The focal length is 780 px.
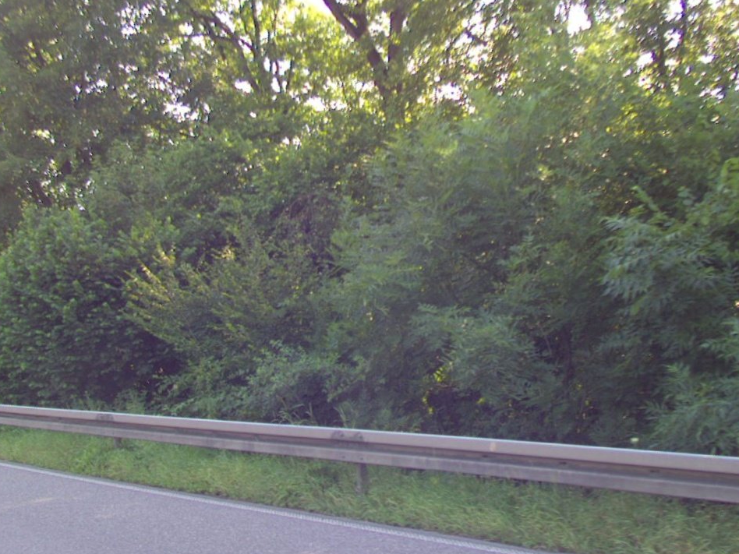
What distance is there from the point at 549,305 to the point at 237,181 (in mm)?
12561

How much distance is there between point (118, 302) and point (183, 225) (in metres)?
3.90

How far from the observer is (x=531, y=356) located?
7.87 meters

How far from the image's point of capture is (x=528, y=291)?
27.9 ft

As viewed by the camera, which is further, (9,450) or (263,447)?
(9,450)

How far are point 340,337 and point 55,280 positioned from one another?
21.2 ft

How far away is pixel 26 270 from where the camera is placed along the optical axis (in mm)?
14375

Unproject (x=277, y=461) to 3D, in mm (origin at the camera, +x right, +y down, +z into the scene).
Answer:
(-1001, 1950, 8281)

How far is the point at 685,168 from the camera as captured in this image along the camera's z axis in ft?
28.8

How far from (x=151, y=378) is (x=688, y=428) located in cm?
1038

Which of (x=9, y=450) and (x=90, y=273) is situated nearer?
(x=9, y=450)

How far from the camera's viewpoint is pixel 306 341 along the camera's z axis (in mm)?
11768

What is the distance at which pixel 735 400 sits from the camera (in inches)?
254

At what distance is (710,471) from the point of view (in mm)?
5497

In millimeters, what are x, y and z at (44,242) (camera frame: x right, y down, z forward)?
(-6763, -708, 15656)

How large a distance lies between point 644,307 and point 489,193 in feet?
7.20

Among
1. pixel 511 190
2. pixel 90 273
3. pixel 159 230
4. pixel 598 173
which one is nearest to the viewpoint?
pixel 598 173

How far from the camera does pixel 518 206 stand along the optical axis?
9.11 m

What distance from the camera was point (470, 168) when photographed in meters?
9.58

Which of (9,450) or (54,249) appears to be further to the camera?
(54,249)

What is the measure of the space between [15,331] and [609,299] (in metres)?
10.8

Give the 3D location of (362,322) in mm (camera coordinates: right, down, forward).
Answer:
(-109, 593, 10472)

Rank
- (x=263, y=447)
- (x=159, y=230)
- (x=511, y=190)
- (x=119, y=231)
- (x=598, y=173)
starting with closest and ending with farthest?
(x=263, y=447) → (x=598, y=173) → (x=511, y=190) → (x=159, y=230) → (x=119, y=231)
